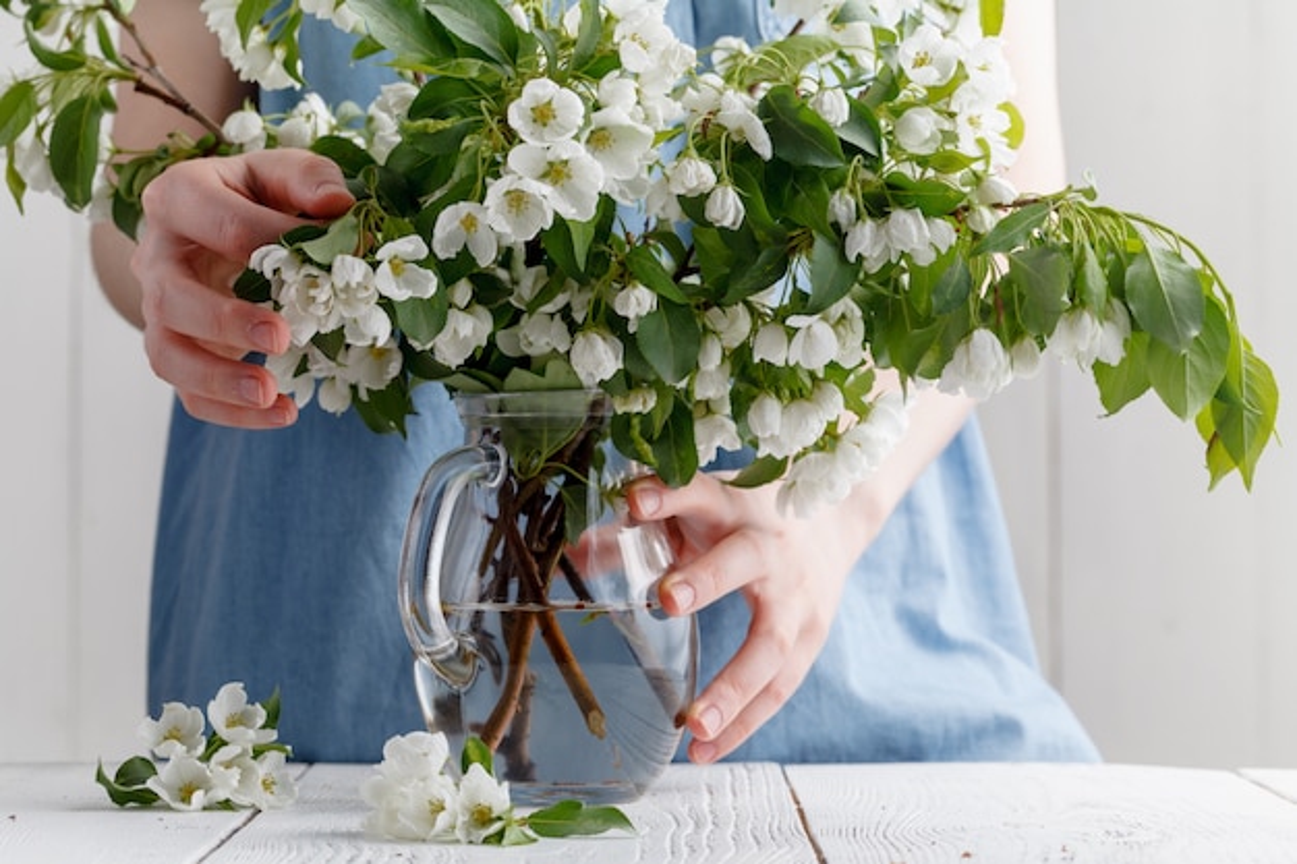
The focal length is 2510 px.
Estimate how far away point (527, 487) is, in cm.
101.5
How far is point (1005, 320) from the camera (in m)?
0.936
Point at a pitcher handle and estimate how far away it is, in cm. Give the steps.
Position in the image: (434, 556)
Opposite edges: (429, 666), (452, 450)
Span in the image = sqrt((452 - 429)**2 + (666 - 450)**2) = 217 px
True span ~ 8.7 cm
Distance = focal length * true span / span in the image = 2510 * 8.7 / 217 = 100.6 cm
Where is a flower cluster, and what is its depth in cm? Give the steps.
Position in the image: (463, 800)
Opposite edges: (365, 782), (632, 829)
Span in the image = sqrt((632 - 365)**2 + (829 - 782)**2) = 271 px
True span ~ 10.6 cm
Distance = focal length * true span / span in the image = 2510 * 10.6 / 271 = 98.2 cm
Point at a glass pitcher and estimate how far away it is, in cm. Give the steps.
Position in the image: (545, 603)
Opposite edges: (496, 396), (591, 802)
Span in the image = sqrt((591 - 496)**2 + (802 - 396)**2) = 417 px
True span ~ 16.8 cm
Distance = focal length * true span / span in the image = 2510 * 16.8 / 417 = 101.1 cm
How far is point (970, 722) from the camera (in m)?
1.345
